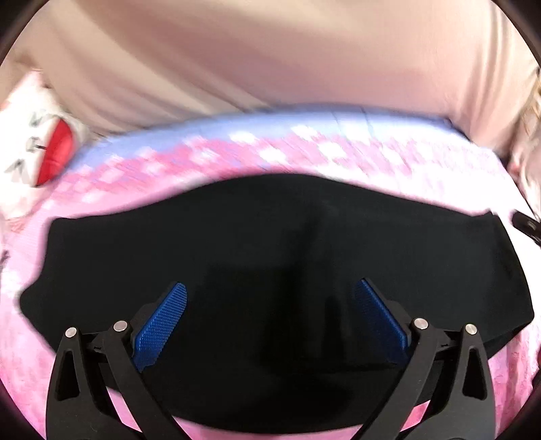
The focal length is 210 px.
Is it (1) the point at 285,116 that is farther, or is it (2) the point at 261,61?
(1) the point at 285,116

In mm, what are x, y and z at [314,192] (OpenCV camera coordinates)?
(44, -27, 197)

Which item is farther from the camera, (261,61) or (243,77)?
(243,77)

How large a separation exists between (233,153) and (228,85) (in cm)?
14.8

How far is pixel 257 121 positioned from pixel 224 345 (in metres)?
0.357

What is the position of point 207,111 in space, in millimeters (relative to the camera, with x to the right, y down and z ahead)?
(-126, -219, 369)

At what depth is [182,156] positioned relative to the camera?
0.969 feet

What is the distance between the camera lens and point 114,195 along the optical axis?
24.8 centimetres

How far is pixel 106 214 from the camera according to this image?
21.9 cm

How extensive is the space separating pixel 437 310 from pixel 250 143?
12.41 inches

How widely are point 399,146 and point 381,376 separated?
1.109 feet

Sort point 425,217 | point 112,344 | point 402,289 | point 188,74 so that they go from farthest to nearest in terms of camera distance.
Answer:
point 188,74, point 425,217, point 402,289, point 112,344

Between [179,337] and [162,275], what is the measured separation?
0.059 metres

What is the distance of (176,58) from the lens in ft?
0.810

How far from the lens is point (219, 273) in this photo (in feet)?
0.528

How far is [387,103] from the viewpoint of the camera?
330 mm

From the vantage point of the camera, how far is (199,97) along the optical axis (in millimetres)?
335

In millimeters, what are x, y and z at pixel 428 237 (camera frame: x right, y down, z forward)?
(154, 16, 159)

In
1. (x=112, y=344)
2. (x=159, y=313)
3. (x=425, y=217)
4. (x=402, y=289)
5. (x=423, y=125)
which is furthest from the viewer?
(x=423, y=125)

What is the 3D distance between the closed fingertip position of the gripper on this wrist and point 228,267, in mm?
47

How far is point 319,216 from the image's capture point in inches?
7.13

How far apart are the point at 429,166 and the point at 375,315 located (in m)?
0.300

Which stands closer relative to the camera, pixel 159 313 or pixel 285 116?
pixel 159 313

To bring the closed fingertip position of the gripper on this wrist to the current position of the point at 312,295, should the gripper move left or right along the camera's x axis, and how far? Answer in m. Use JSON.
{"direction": "right", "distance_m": 0.032}

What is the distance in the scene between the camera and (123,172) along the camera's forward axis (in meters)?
0.288

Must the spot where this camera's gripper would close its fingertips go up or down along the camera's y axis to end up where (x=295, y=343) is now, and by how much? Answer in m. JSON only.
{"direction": "down", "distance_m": 0.046}

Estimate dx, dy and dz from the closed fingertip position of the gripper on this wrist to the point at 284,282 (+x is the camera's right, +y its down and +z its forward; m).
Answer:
(0.012, 0.012, 0.020)
